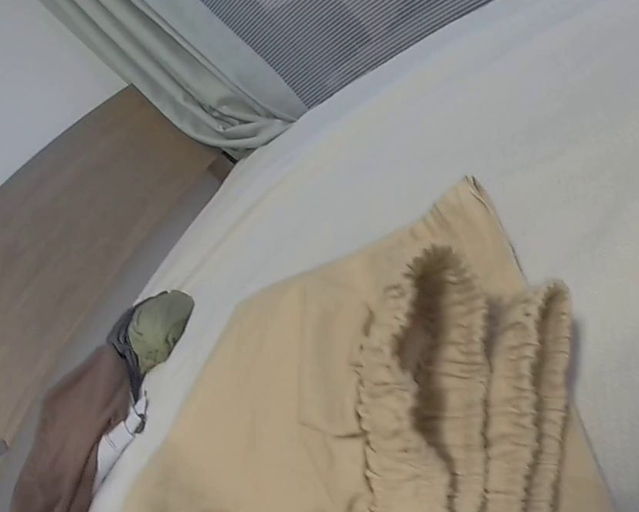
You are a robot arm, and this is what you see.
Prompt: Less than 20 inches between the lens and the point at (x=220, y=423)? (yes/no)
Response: yes

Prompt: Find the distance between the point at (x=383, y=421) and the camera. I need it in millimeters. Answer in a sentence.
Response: The camera sees the point at (x=383, y=421) at a depth of 95 millimeters.

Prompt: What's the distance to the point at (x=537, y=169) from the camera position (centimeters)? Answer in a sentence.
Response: Along the camera's viewing axis, the point at (x=537, y=169) is 19.5 centimeters out.

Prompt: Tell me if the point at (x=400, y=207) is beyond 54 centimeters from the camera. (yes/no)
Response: no

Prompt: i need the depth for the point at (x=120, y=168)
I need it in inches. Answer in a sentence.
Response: Along the camera's viewing axis, the point at (x=120, y=168) is 47.5 inches out.

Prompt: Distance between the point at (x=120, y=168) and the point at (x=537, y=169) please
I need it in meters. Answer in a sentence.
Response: The point at (x=537, y=169) lies at a distance from the point at (x=120, y=168) of about 1.249 meters.

